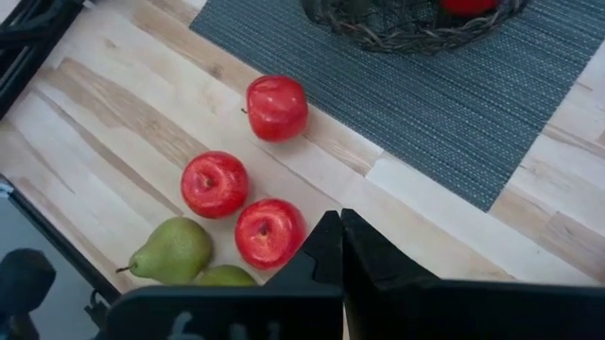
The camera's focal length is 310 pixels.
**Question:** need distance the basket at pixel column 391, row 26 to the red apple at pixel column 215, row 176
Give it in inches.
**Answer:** 11.7

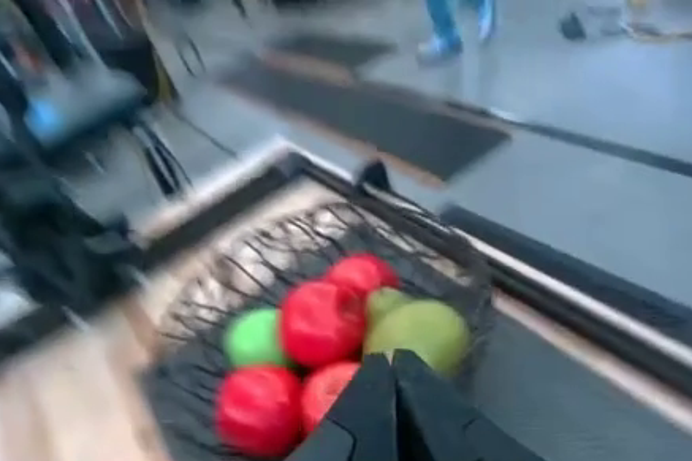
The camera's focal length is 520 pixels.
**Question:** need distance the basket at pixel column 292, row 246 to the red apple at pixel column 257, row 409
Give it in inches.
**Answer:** 13.0

